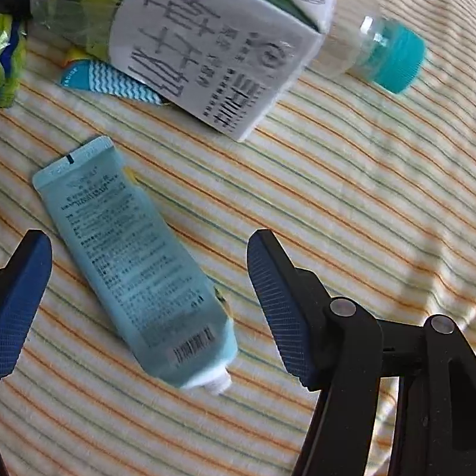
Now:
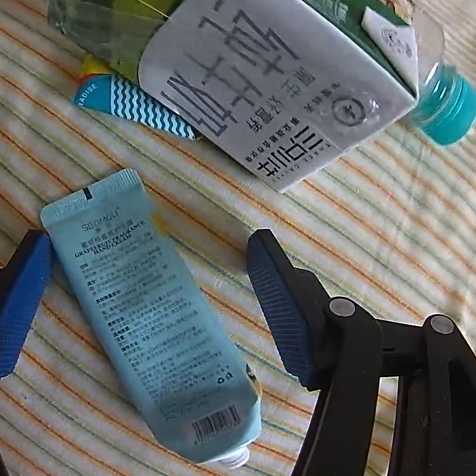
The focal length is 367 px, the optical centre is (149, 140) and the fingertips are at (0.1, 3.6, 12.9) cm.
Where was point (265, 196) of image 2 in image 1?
[229, 148]
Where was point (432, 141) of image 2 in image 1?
[389, 91]
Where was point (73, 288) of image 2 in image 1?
[61, 234]
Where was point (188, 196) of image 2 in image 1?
[159, 152]
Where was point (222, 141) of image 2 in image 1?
[182, 101]
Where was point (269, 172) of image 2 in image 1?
[224, 122]
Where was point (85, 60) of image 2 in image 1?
[68, 50]
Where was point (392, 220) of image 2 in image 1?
[355, 165]
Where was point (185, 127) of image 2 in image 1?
[152, 94]
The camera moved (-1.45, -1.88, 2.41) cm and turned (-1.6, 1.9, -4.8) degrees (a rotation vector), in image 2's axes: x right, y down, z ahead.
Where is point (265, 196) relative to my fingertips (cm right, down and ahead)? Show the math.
Same point in image 1: (229, 148)
Lens distortion: small
With the camera's turn undone = (229, 148) rotated by (1.6, -1.9, 4.8) degrees = (216, 144)
Shift in y = 144 - 196 = -52 px
Pixels from centre = 144 - 140 = 4 px
Depth = (focal length * move down - pixels from centre * move ahead) / shift = (367 * (-1.88) - 4 * 2.41) / (-52) = (-689.96 - 9.64) / (-52) = -699.6 / (-52) = 13.5 cm
Right of the camera ≈ 4.5 cm
Down from the camera ≈ 2.2 cm
From the fingertips = (right, down, depth) - fingertips = (4.5, 2.2, 13.5) - (0.1, 3.6, 12.9) = (4.4, -1.4, 0.6) cm
If I closed now, would that point be between the fingertips? maybe
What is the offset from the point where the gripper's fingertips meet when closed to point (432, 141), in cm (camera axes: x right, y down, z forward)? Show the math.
Same point in image 1: (389, 91)
Lens distortion: too large to triangulate
Depth by eye ≈ 13.8 cm
Right of the camera ≈ 13.7 cm
Down from the camera ≈ 0.0 cm
From the fingertips = (right, down, depth) - fingertips = (13.7, 0.0, 13.8) - (0.1, 3.6, 12.9) = (13.6, -3.6, 0.9) cm
If I closed now, would that point be between the fingertips? no
